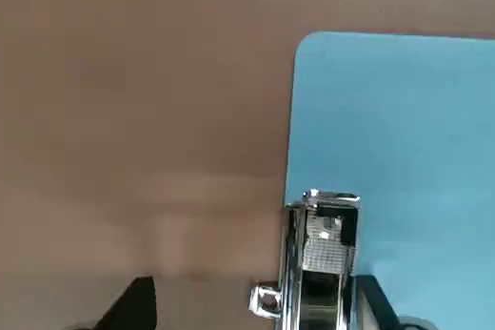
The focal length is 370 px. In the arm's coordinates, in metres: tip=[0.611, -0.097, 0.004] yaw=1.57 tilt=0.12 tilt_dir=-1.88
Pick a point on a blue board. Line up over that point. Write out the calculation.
Blue board: pixel (454, 134)
Going straight down, the gripper lands at: (259, 280)
Offset right in the picture ≈ 0.076 m
Offset up in the picture ≈ 0.061 m
Picture right, in the arm's axes = (cos(yaw), sin(yaw)) = (cos(1.57), sin(1.57)) = (0.001, 1.000)
Picture up, in the arm's axes = (-sin(yaw), cos(yaw)) = (-1.000, 0.001)
Move = offset right × picture right + offset up × picture up = 0.076 × (0.001, 1.000) + 0.061 × (-1.000, 0.001) = (-0.061, 0.076) m
Target = tip + move = (0.611, -0.097) + (-0.061, 0.076) = (0.550, -0.021) m
Distance to move = √((-0.061)² + 0.076²) = 0.097 m
Lined up already (within 0.02 m)? 0.097 ≥ 0.02, so no
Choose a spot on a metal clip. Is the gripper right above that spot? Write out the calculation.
Metal clip: pixel (308, 301)
Going straight down, the gripper lands at: (259, 280)
Offset right in the picture ≈ 0.021 m
Offset up in the picture ≈ -0.004 m
Picture right, in the arm's axes = (cos(yaw), sin(yaw)) = (cos(1.57), sin(1.57)) = (0.001, 1.000)
Picture up, in the arm's axes = (-sin(yaw), cos(yaw)) = (-1.000, 0.001)
Move = offset right × picture right + offset up × picture up = 0.021 × (0.001, 1.000) + (-0.004) × (-1.000, 0.001) = (0.004, 0.021) m
Target = tip + move = (0.611, -0.097) + (0.004, 0.021) = (0.615, -0.076) m
Distance to move = √(0.004² + 0.021²) = 0.021 m
Lined up (within 0.02 m)? 0.021 ≥ 0.02, so no
